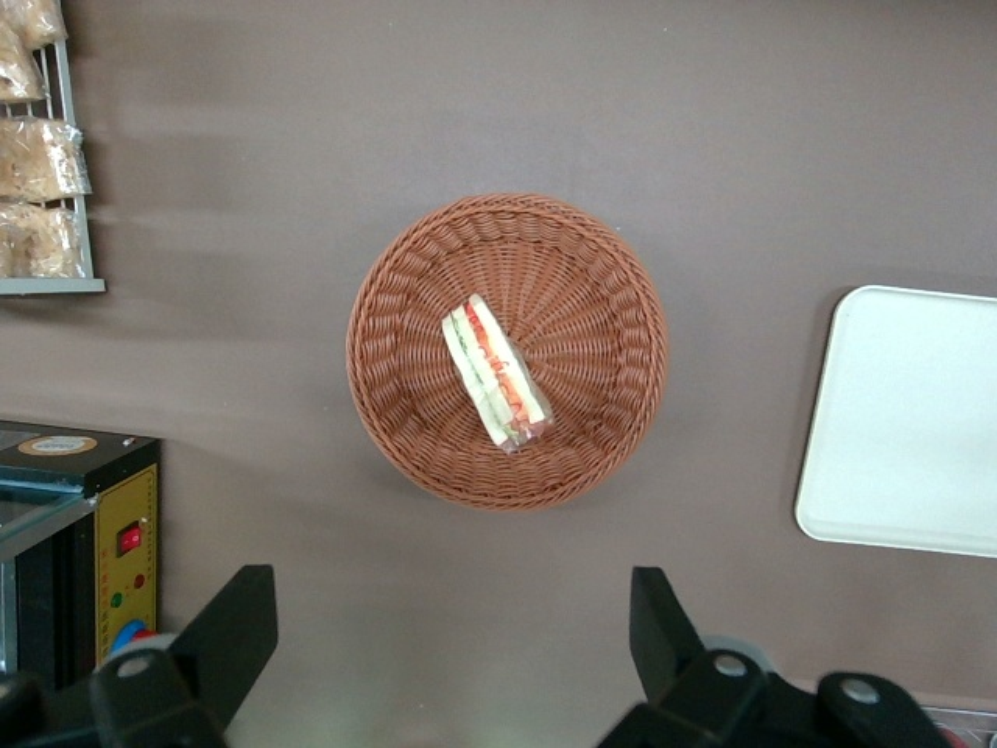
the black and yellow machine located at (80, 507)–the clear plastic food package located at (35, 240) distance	9.9 inches
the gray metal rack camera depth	22.0 inches
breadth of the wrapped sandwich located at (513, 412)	2.2 inches
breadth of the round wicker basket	11.4 inches
